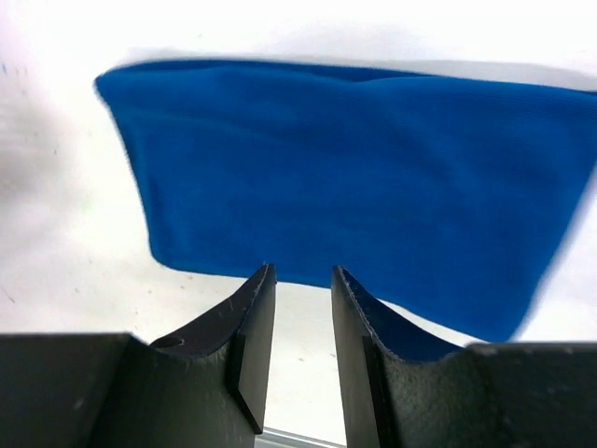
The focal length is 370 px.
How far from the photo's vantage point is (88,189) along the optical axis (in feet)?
0.950

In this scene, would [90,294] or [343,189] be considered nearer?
[343,189]

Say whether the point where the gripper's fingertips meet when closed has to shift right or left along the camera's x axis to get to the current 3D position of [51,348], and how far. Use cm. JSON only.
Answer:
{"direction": "left", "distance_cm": 2.2}

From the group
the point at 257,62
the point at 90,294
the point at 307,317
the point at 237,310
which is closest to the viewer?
the point at 237,310

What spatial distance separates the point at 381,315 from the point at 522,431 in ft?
0.216

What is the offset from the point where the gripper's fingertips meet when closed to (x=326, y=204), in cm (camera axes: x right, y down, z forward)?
(1.5, -3.5, 9.7)

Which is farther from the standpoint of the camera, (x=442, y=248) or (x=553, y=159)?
(x=442, y=248)

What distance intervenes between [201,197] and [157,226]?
5.0cm

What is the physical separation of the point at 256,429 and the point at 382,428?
0.171 feet

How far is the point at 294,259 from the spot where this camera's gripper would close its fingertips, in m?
0.126

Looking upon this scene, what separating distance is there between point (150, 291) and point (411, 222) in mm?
237

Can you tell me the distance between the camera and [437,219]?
0.770ft

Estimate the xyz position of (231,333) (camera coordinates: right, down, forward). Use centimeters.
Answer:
(-1.6, 2.3, 8.1)

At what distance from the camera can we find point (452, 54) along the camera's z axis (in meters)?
0.193

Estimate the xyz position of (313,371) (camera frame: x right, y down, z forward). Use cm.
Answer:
(0.7, 13.0, 33.5)

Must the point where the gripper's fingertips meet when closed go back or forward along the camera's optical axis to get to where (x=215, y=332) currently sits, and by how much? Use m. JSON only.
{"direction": "back", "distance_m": 0.068}

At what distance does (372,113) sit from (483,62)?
6.3 centimetres

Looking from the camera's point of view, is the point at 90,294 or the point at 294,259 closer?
the point at 294,259

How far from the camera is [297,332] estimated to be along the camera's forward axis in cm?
31.6

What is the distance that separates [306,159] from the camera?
234 mm

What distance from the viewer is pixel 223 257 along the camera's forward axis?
0.286 m

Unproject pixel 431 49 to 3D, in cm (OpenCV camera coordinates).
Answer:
(6.7, -9.6, 19.4)

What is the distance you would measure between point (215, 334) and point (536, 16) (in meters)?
0.208

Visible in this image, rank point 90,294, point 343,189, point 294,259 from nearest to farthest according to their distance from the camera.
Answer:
point 343,189 < point 294,259 < point 90,294

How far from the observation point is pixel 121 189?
0.927 ft

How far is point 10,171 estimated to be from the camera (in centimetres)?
29.9

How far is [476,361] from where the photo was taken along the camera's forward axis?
33mm
